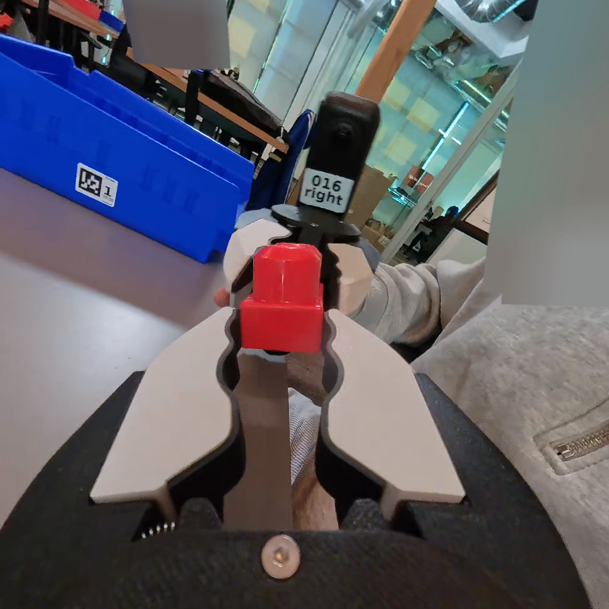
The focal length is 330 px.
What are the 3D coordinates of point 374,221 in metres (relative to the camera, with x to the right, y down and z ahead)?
(0.987, -1.150, 4.837)

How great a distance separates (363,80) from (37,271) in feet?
9.65

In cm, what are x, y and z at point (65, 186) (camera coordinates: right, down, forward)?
(-25.8, -12.5, 35.1)

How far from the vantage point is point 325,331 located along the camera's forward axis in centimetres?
12.1

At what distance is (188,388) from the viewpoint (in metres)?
0.08

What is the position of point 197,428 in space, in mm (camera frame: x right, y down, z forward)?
(-25, 29, 72)

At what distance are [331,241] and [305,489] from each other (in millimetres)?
190

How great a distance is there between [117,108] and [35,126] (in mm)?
199

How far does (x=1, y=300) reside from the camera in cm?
20.8

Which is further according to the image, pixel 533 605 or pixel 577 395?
pixel 577 395

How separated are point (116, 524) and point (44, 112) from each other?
1.316 feet

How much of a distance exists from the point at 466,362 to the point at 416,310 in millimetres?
127

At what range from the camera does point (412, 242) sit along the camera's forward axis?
4.78m

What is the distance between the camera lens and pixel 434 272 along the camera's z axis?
1.413 feet

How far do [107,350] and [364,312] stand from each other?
245 mm

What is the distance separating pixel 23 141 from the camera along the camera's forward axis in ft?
1.07

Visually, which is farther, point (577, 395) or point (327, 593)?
point (577, 395)

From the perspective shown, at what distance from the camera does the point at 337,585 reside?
43 millimetres

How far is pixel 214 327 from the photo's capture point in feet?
0.36

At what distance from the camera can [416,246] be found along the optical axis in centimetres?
477.6
